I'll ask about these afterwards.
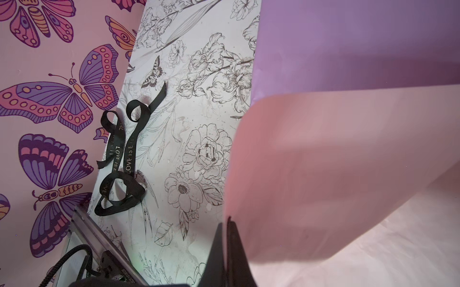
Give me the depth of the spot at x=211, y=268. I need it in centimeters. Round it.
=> 6 centimetres
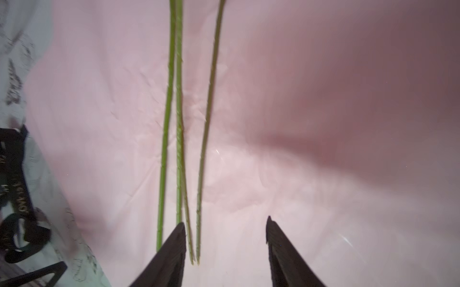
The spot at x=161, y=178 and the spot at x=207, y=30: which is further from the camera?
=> The spot at x=161, y=178
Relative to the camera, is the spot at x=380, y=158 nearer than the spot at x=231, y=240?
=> Yep
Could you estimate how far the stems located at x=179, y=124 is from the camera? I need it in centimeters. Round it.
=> 18 centimetres
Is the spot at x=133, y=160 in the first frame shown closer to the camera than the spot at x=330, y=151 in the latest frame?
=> Nope
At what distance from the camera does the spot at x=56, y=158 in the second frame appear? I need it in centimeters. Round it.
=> 28 centimetres
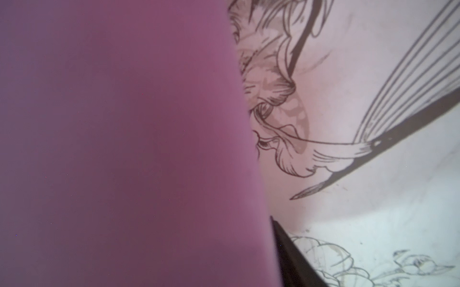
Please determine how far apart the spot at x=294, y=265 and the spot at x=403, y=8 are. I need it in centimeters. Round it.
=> 10 centimetres
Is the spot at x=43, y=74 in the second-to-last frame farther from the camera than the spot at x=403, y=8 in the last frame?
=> Yep
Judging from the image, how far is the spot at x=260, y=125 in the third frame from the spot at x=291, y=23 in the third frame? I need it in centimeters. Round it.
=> 5 centimetres
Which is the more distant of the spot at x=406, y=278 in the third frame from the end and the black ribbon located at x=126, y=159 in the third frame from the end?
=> The black ribbon located at x=126, y=159 in the third frame from the end
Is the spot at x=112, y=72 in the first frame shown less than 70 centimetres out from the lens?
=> Yep
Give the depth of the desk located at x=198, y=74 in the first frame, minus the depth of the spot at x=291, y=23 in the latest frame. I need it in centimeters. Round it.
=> 26 centimetres
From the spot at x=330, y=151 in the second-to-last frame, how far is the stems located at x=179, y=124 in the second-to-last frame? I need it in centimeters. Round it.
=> 14 centimetres
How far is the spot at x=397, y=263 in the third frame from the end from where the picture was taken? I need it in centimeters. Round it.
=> 16 centimetres
